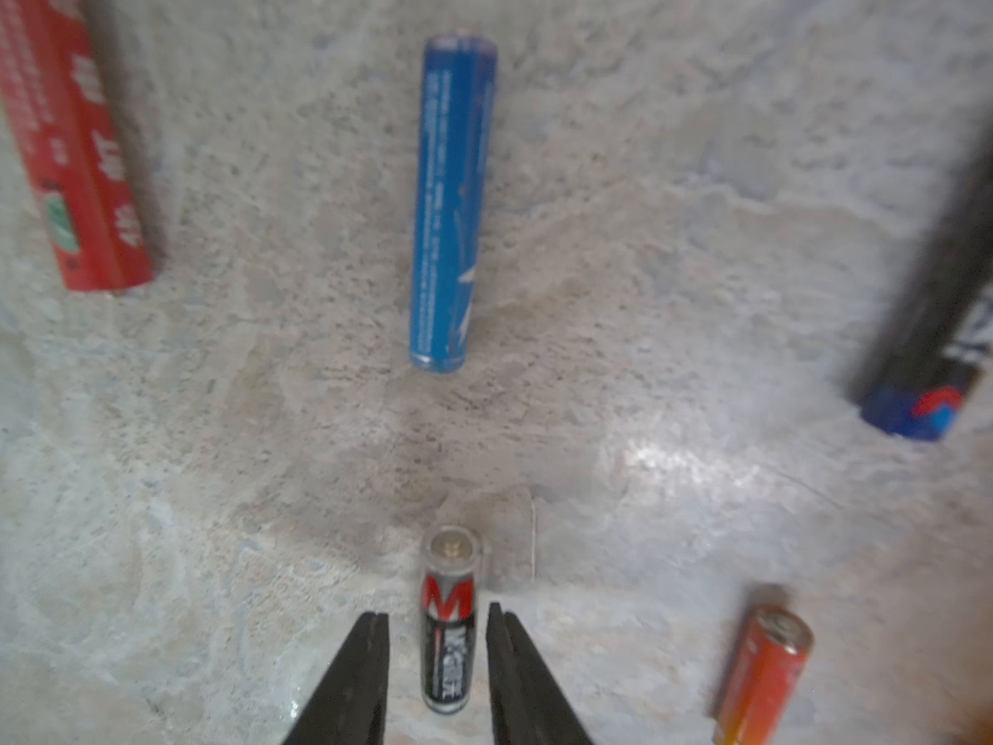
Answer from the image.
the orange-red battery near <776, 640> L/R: Right
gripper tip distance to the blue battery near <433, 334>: 6 centimetres
